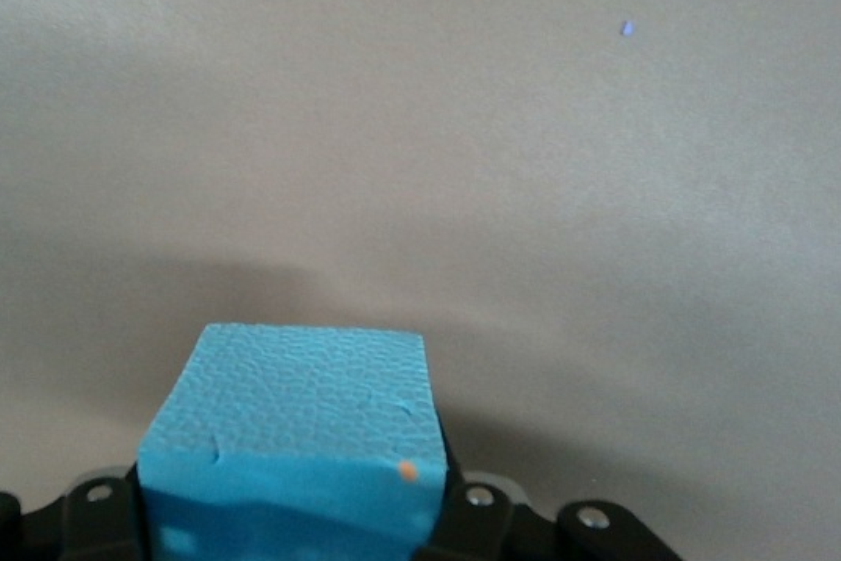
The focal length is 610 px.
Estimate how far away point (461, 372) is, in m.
0.246
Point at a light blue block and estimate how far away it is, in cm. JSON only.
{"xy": [293, 463], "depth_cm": 10.9}
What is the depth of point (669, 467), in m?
0.254
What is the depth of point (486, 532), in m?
0.103
